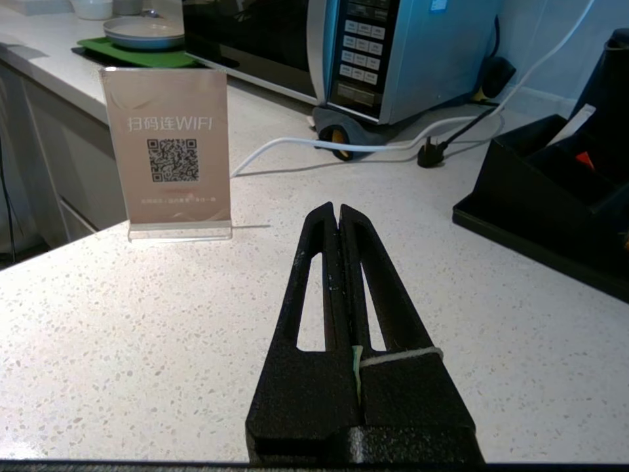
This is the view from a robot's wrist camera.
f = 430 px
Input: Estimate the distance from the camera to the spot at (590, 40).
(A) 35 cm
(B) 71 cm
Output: B
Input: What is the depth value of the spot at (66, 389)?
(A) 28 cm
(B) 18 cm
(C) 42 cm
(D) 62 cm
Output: A
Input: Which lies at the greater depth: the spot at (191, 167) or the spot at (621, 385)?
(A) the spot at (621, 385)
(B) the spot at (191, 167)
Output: B
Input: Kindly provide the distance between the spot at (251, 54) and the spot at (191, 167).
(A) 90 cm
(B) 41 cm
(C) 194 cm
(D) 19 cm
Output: B
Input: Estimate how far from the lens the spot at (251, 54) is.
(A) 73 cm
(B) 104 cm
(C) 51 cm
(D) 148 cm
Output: A
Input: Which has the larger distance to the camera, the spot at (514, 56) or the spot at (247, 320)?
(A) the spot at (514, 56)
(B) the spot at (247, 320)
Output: A
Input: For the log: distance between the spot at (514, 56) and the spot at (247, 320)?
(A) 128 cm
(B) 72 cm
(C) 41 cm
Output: B
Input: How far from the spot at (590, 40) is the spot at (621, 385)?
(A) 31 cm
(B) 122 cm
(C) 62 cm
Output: C
